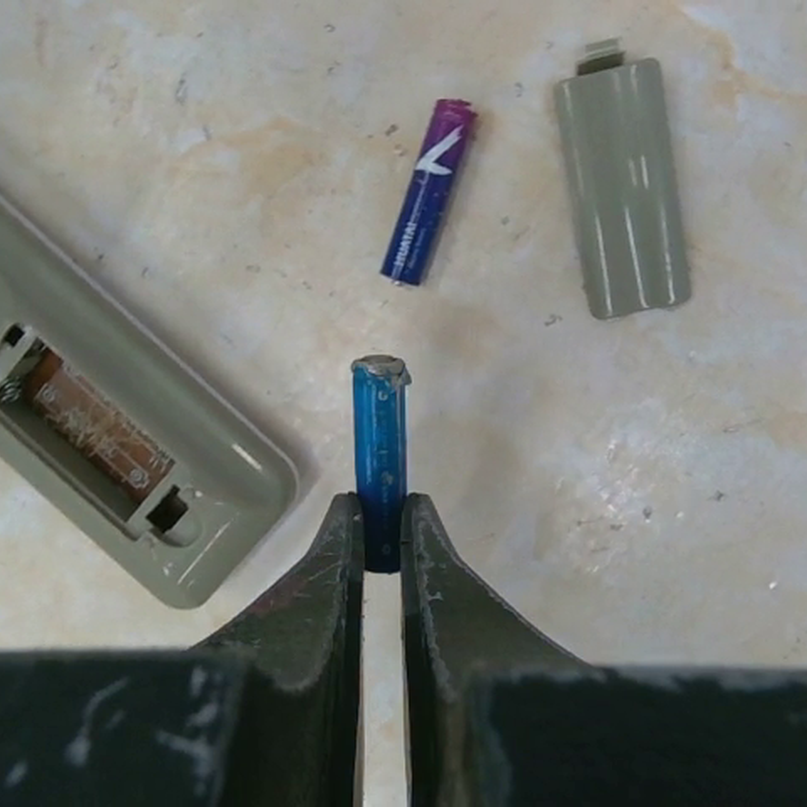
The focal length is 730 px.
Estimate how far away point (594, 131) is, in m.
0.165
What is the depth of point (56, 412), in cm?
18.5
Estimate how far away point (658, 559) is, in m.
0.186
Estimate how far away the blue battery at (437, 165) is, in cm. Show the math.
Actual span ~ 4.3 cm
Opposite edges: (400, 281), (459, 100)
Span in pixels = sqrt((459 - 400)**2 + (281 - 100)**2) = 190 px
Distance = focal length * actual span / span in pixels = 730 * 4.3 / 190 = 16.5 cm
